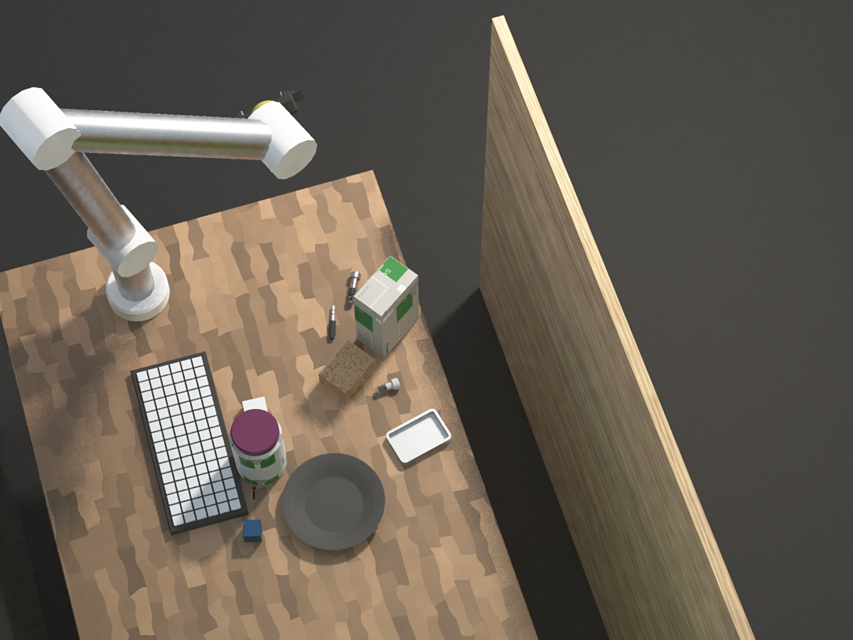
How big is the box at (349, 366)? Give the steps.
Real span ≈ 8.6 cm
Opposite edges: (330, 389), (363, 351)
Span in the image = √((363 − 330)² + (389 − 351)²) = 50 px
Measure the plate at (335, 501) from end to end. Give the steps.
Real span ≈ 16.7 cm
Opposite edges: (282, 501), (384, 501)
Span in the image = 384 − 282 = 102 px
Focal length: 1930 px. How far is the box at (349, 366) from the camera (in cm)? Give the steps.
Distance from the camera = focal length × real span / span in the image = 1930 × 8.6 / 50 = 332.0 cm
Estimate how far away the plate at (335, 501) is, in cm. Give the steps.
Distance from the camera = focal length × real span / span in the image = 1930 × 16.7 / 102 = 316.0 cm
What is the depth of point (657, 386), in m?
3.913
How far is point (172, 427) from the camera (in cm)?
319.9
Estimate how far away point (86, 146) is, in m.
2.763
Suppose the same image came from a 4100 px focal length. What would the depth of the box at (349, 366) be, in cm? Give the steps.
Distance from the camera = focal length × real span / span in the image = 4100 × 8.6 / 50 = 705.2 cm
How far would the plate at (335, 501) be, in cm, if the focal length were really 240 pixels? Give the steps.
Distance from the camera = focal length × real span / span in the image = 240 × 16.7 / 102 = 39.3 cm
